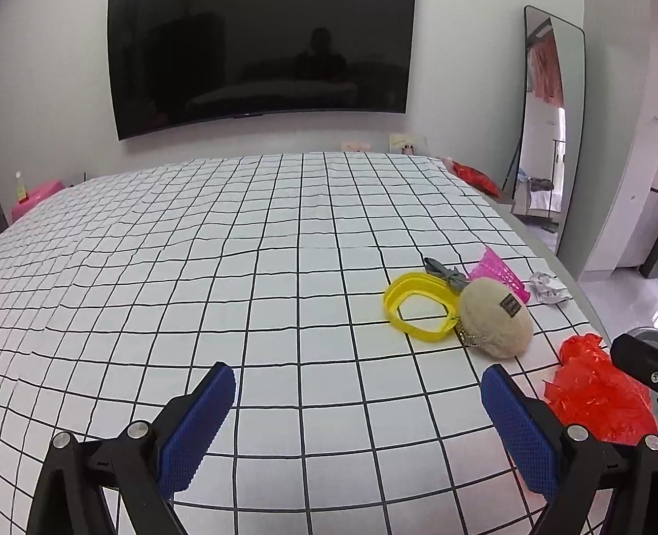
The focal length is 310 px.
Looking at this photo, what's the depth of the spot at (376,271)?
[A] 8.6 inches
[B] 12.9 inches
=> [B] 12.9 inches
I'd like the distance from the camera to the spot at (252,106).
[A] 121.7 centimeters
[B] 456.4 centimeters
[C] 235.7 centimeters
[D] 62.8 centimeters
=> [A] 121.7 centimeters
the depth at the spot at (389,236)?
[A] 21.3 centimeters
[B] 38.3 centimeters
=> [B] 38.3 centimeters
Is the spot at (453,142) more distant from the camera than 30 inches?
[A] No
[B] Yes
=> [B] Yes
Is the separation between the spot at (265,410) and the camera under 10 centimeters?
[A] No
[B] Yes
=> [A] No
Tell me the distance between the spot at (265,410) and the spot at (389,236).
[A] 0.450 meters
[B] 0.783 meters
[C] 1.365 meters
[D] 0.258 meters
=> [D] 0.258 meters
